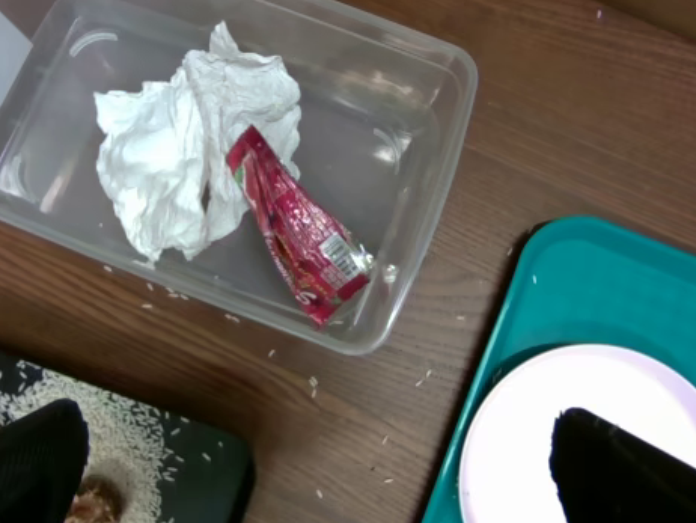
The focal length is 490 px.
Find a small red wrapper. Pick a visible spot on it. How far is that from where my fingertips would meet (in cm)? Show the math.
Where the fingertips would meet: at (317, 428), depth ≈ 9.5 cm
Small red wrapper: at (324, 266), depth ≈ 34.3 cm
Ahead = object depth - fingertip depth = 34.3 - 9.5 = 24.8 cm
Right of the fingertips ≈ 0.3 cm
Down from the fingertips ≈ -2.6 cm
Total distance = sqrt(ahead^2 + right^2 + down^2) = sqrt(24.8^2 + 0.3^2 + (-2.6)^2) = 24.9 cm
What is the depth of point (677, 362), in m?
0.35
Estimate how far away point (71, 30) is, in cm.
38.9
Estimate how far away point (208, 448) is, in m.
0.34
